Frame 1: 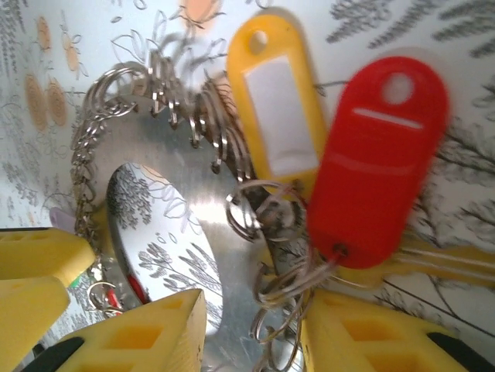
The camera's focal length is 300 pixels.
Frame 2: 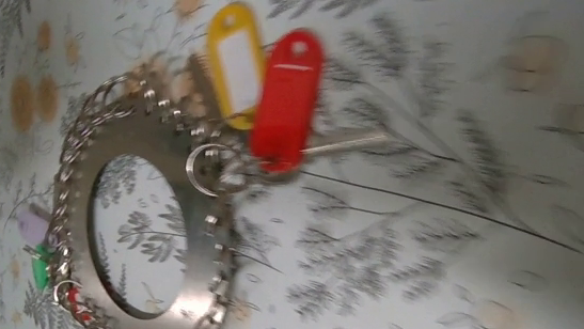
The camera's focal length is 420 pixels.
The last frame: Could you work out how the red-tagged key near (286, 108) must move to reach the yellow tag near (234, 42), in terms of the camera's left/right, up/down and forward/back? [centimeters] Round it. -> Left by 2 centimetres, up by 3 centimetres, forward by 2 centimetres
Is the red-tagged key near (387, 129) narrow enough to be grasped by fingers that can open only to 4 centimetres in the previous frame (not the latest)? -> Yes
